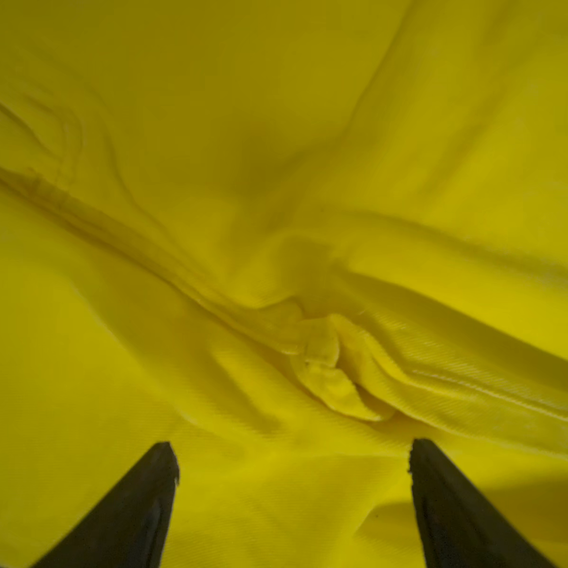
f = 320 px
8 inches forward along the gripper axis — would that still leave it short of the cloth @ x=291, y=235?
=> No.
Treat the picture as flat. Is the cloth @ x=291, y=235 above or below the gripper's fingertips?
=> In the picture, the cloth @ x=291, y=235 is above the gripper's fingertips.
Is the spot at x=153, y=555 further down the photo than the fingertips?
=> Yes.
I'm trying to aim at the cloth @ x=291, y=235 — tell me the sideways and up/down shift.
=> Getting the TCP in line with the cloth @ x=291, y=235 takes 0.2 inches to the right and 1.4 inches up.
